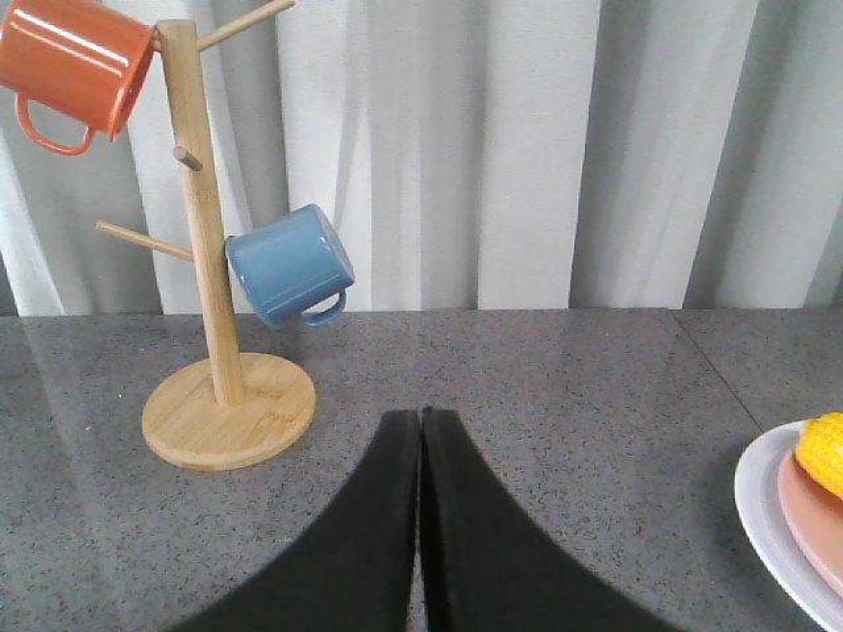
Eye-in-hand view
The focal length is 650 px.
> Which direction, right or left, would you tug the cup to get it farther from the middle of the image?
left
> Which border of the frame, right or left, lies nearest the cup?
left
